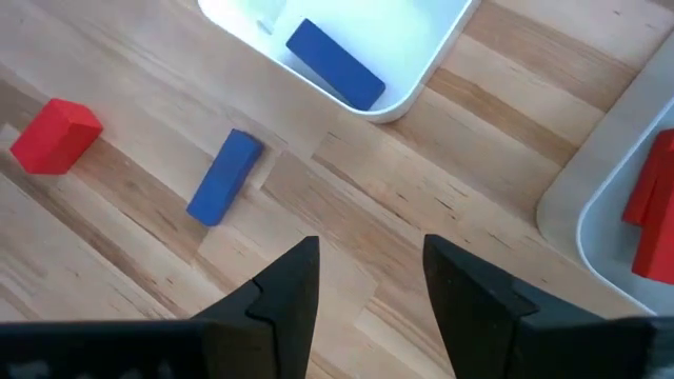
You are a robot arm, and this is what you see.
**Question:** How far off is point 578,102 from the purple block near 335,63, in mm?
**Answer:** about 167 mm

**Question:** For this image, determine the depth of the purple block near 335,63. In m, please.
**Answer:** about 0.239 m

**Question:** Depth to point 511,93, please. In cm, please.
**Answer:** about 23.5 cm

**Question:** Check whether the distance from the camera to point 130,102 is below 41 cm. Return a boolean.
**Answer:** true

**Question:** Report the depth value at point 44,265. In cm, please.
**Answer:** about 31.1 cm

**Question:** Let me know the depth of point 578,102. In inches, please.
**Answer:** about 8.9 in

